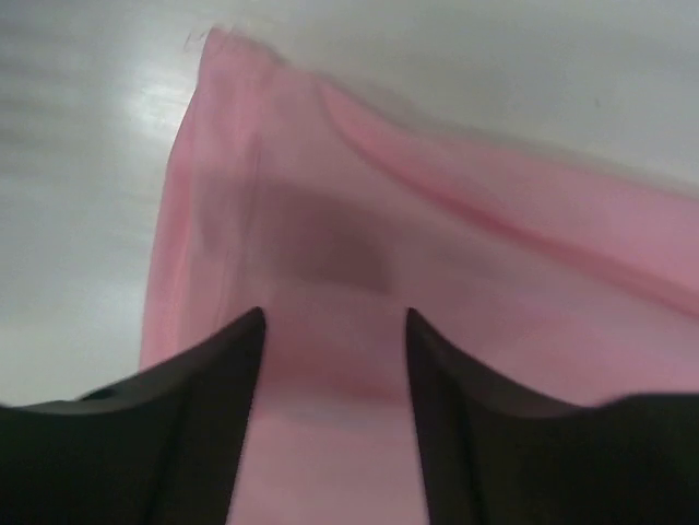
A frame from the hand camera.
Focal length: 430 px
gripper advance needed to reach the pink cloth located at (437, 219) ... 3.6 centimeters
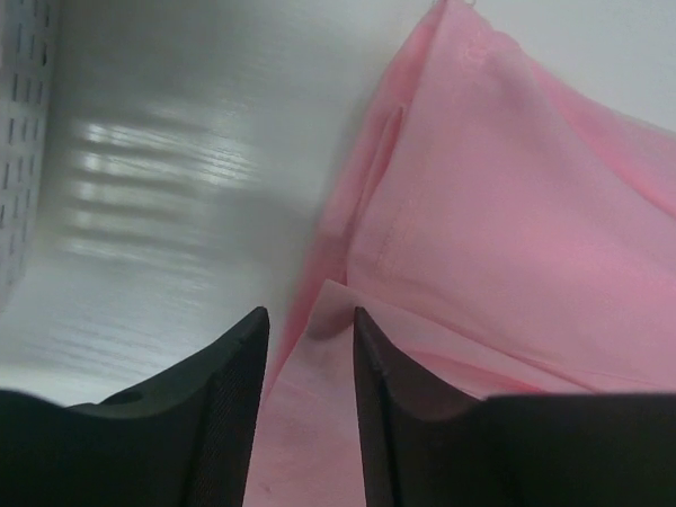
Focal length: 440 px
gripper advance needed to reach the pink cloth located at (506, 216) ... 4.6 centimeters
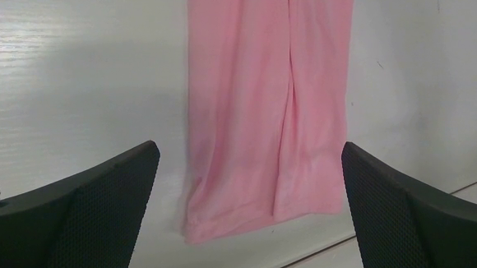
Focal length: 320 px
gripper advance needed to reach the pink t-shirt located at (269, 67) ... 17.2 centimeters
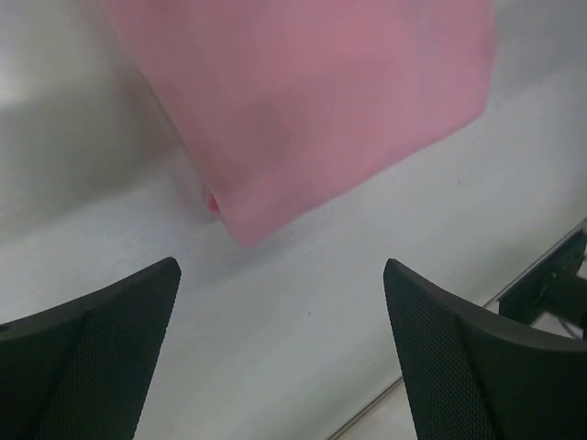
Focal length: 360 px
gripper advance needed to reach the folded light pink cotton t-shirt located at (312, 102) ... 10.8 centimeters
